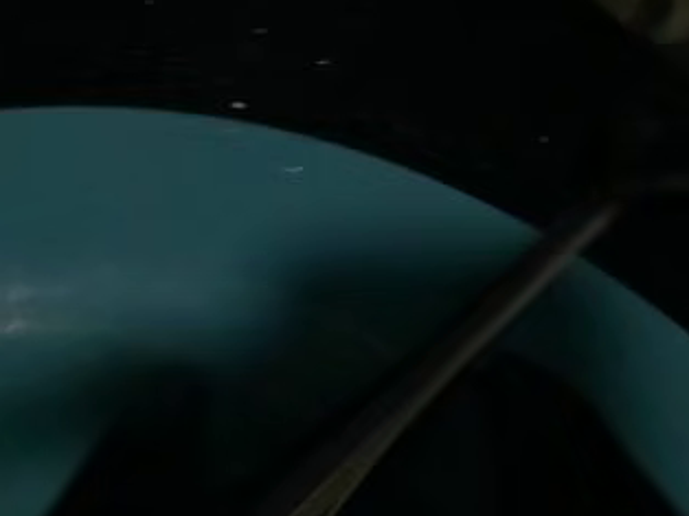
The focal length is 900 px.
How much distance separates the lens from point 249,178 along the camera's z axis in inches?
5.17

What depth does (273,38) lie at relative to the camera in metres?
0.182

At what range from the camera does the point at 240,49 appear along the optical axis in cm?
18.0

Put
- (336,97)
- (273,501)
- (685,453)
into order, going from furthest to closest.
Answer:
(336,97)
(685,453)
(273,501)

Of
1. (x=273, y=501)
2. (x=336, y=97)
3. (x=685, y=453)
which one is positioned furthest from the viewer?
(x=336, y=97)

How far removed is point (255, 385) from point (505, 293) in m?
0.036

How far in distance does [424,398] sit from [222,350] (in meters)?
0.034

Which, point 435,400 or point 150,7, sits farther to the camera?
point 150,7

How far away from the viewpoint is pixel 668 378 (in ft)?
0.376

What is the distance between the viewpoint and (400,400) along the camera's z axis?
0.340ft

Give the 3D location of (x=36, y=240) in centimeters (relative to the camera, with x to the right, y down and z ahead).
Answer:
(-4.5, -0.2, 12.6)

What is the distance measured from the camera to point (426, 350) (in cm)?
11.1

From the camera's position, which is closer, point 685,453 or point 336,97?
point 685,453

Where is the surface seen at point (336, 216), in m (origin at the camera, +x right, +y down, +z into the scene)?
(-0.001, -0.006, 0.131)

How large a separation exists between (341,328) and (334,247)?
0.041ft

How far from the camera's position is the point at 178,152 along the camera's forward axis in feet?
0.428

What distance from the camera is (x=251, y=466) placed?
0.110m

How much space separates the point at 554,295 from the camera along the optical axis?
11.9 centimetres

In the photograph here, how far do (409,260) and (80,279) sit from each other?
0.048 metres

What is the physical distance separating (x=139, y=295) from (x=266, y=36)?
0.252 feet

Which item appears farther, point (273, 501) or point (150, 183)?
point (150, 183)

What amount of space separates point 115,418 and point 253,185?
4.0cm

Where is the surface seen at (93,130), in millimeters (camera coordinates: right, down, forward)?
(-37, -19, 128)
